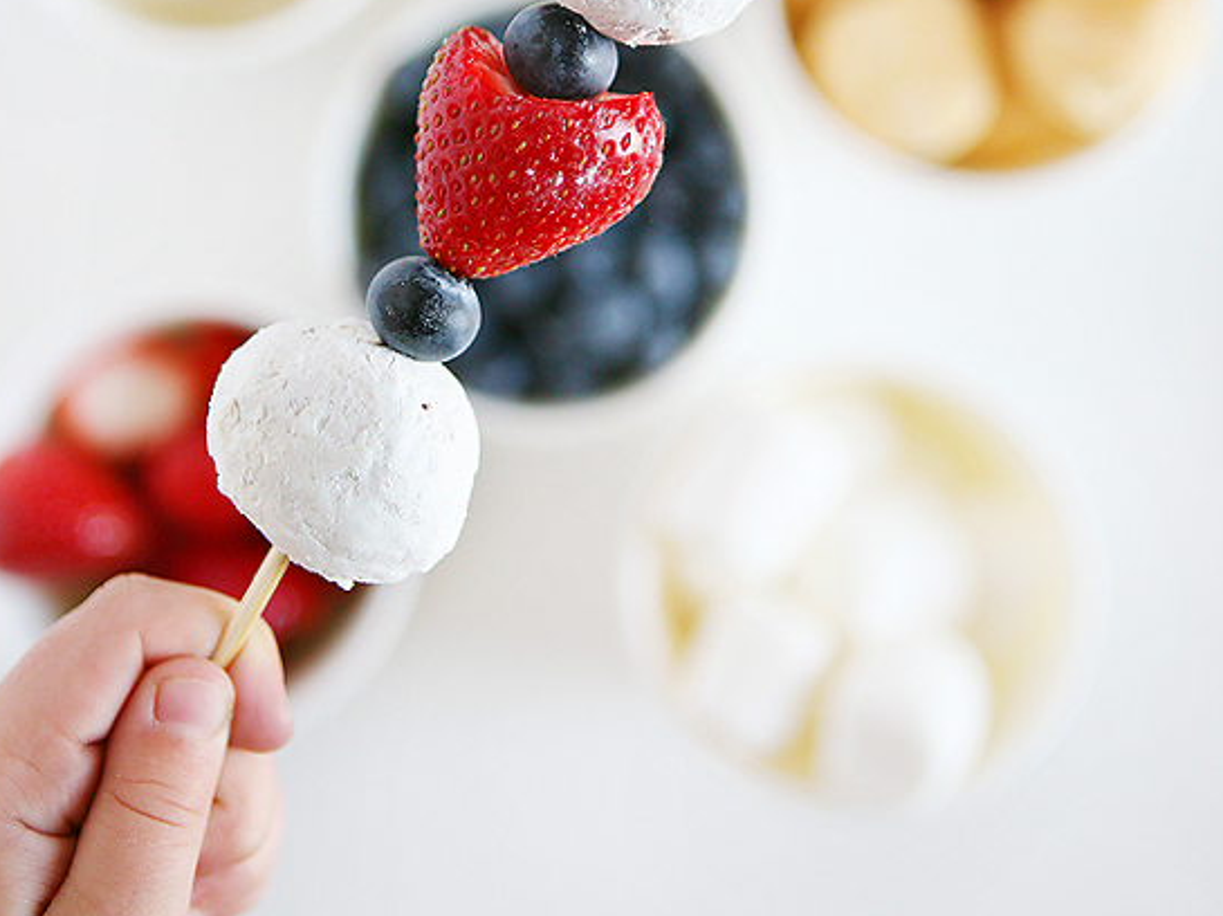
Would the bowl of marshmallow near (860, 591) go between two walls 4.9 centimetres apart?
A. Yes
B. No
B
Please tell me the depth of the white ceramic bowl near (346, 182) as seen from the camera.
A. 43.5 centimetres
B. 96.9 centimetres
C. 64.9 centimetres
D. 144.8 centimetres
A
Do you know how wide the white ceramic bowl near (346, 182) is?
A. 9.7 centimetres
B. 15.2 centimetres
A
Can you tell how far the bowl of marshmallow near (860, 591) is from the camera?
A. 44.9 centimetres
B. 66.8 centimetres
A
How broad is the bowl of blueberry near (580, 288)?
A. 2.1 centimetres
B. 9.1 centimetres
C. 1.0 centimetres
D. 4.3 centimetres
B
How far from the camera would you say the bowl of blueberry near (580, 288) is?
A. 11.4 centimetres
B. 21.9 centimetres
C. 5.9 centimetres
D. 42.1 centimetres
D
